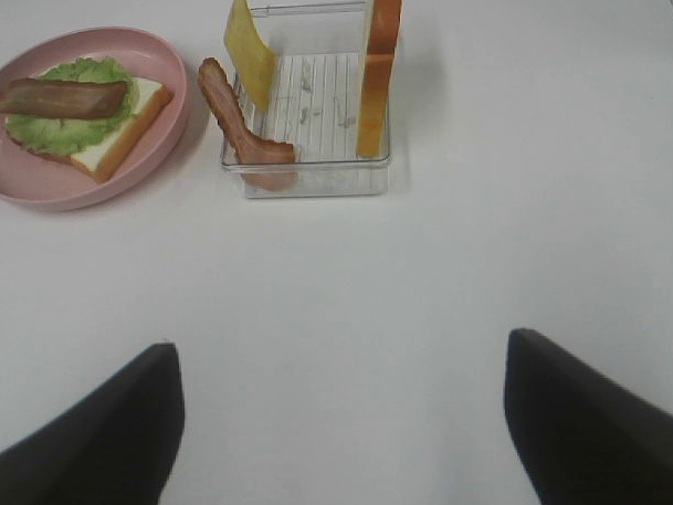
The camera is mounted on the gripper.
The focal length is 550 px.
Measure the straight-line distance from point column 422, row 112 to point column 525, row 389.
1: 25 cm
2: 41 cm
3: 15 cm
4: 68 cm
2
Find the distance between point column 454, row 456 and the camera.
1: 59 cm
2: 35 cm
2
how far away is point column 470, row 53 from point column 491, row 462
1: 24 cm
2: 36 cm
2
